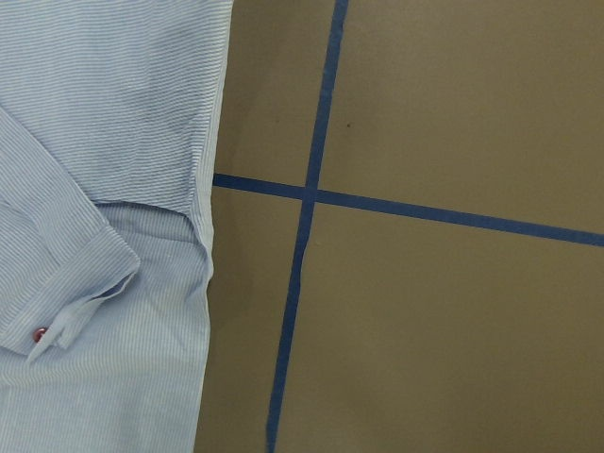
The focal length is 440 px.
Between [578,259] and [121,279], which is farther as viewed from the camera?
[578,259]

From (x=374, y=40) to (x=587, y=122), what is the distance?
0.583ft

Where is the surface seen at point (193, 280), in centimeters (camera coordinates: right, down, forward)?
(-8.2, 4.2, 32.9)

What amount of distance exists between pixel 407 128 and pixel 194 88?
161 mm

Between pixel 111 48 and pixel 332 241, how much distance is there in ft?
0.716

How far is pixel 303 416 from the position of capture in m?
0.351

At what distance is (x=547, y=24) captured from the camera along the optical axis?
332mm

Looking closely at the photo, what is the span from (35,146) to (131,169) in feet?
0.240

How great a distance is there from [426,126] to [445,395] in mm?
215

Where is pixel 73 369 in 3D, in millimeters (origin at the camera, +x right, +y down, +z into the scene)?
(-172, 108, 325)

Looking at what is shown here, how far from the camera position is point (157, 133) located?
0.325 metres

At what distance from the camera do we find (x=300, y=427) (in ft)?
1.152

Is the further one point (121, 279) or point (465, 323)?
point (465, 323)

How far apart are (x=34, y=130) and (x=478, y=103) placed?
1.101 feet

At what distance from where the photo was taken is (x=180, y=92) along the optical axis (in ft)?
1.036

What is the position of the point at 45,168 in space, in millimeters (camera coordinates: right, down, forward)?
(-191, -42, 323)

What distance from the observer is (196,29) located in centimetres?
30.5

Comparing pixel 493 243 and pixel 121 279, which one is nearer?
pixel 121 279

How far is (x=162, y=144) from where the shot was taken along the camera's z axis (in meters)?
0.324

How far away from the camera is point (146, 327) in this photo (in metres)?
0.329

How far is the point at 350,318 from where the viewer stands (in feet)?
1.134
